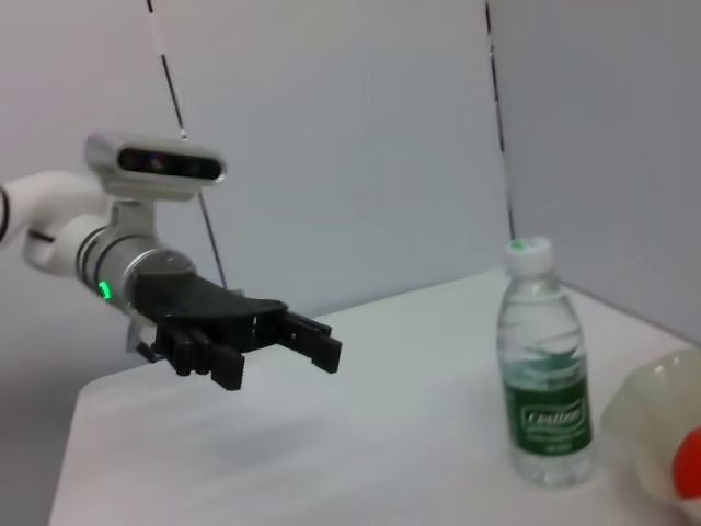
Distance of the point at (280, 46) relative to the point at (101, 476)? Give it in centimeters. approximately 51.1cm
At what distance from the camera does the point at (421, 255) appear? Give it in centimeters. approximately 91.4cm
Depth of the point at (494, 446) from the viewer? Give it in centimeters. approximately 53.6cm
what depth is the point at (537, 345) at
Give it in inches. approximately 17.6in
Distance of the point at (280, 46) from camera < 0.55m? no
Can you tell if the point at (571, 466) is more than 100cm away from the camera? no
